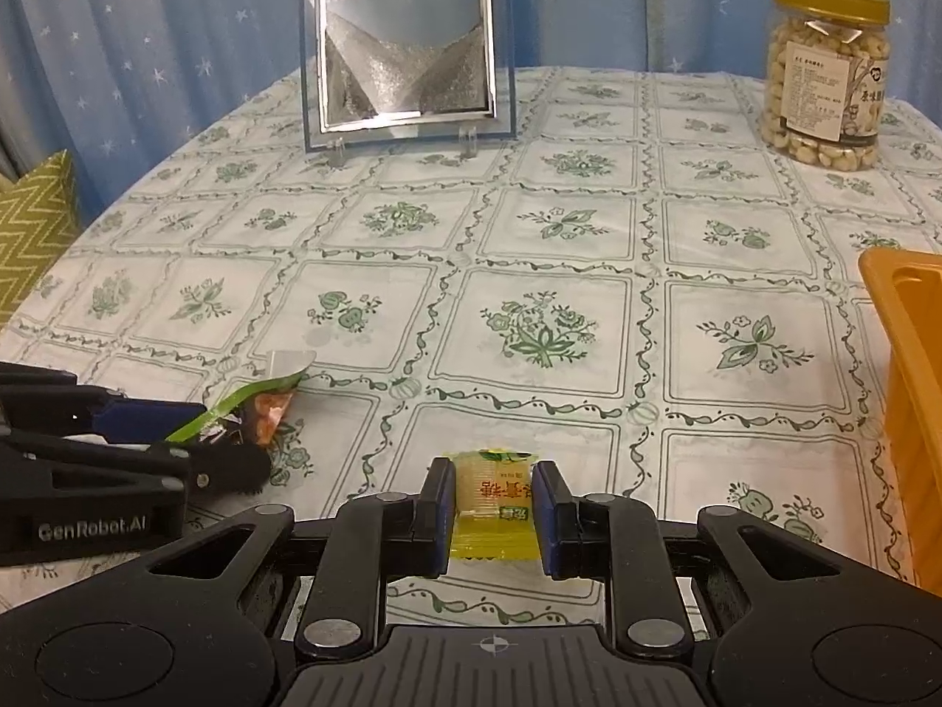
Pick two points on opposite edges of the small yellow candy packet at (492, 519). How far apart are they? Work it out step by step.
Actual size ≈ 2.7 cm
Edge pixels: (491, 450), (494, 560)
Size in the image = √((494 - 491)² + (560 - 450)²) = 110 px
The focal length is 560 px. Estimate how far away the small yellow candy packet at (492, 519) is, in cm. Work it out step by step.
Depth = focal length × actual size / size in the image = 560 × 2.7 / 110 = 13.7 cm
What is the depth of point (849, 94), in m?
0.305
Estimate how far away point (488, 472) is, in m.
0.131
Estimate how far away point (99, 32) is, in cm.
70.0
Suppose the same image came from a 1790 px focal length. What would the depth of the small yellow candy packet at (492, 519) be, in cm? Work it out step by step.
Depth = focal length × actual size / size in the image = 1790 × 2.7 / 110 = 43.9 cm
